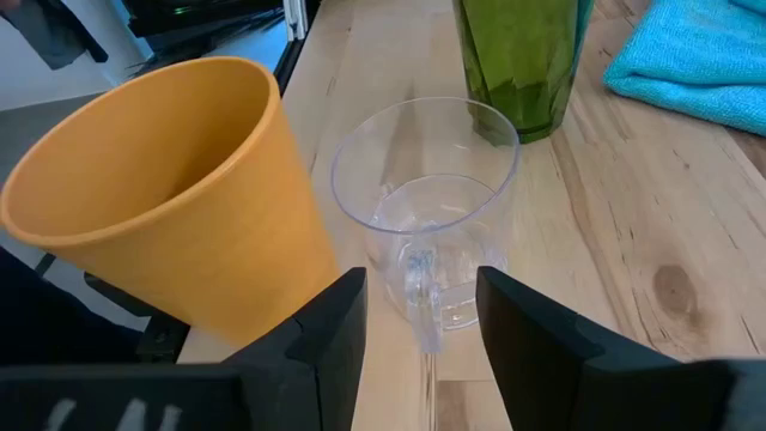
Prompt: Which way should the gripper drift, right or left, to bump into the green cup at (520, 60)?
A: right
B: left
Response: A

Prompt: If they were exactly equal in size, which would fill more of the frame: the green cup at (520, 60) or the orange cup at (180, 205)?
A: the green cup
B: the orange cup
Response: B

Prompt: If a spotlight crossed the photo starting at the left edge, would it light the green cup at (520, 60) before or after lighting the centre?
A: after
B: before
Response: A

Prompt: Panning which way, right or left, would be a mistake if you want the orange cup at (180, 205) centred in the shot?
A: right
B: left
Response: A

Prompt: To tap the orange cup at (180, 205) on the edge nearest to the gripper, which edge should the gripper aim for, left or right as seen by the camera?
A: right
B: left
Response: A

